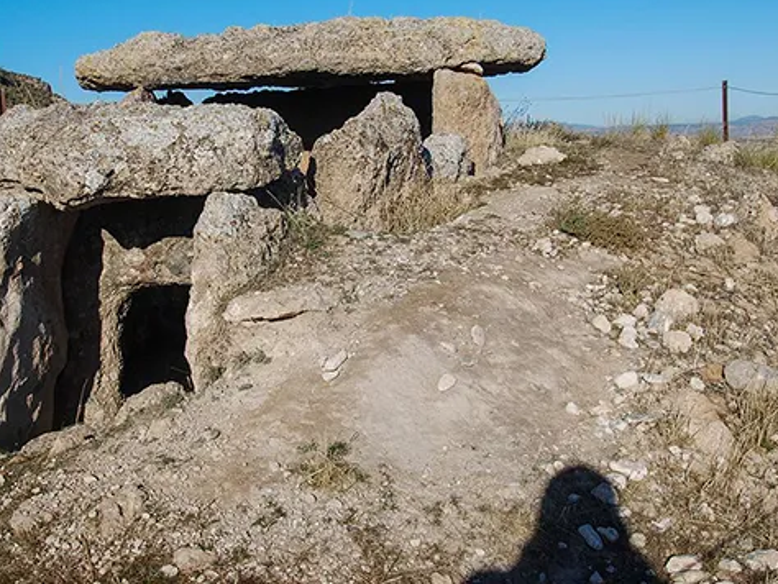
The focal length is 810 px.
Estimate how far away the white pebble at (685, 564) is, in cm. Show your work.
Opposite edges: (664, 569), (701, 562)
Real size: about 17.0 cm
Size in the image = sqrt((701 - 664)^2 + (569 - 562)^2) = 38 px
Depth = focal length * real size / size in the image = 810 * 17.0 / 38 = 362.4 cm
